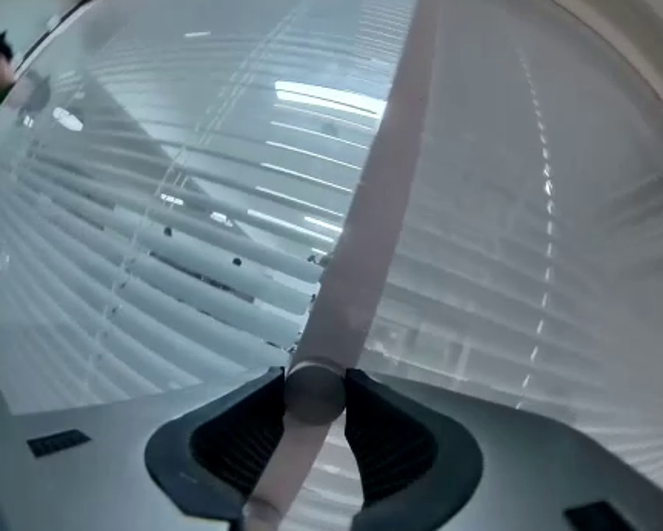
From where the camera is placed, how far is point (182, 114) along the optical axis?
0.556 ft

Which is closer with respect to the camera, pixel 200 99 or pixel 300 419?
pixel 300 419

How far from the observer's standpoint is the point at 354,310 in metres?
0.115

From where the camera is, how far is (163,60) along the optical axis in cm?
18.7

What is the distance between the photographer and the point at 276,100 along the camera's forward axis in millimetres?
173

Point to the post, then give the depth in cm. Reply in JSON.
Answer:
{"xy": [379, 202], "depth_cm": 12.8}

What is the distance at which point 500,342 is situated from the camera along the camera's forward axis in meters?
0.137

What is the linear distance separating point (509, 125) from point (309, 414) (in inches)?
10.95

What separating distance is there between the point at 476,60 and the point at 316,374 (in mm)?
337

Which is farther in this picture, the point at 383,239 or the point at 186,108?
the point at 186,108

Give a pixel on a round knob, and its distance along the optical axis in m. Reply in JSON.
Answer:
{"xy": [313, 393], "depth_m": 0.106}

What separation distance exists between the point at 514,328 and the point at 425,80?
7.78 inches

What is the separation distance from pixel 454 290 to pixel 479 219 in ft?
0.181

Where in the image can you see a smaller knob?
(260, 522)

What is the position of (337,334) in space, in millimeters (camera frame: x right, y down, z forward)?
(3, 34, 112)

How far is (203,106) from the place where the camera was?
0.563 ft

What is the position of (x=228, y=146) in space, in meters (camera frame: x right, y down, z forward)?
(-0.082, -0.096, 0.163)

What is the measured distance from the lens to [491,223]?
150 mm

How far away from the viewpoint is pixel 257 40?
0.191 meters
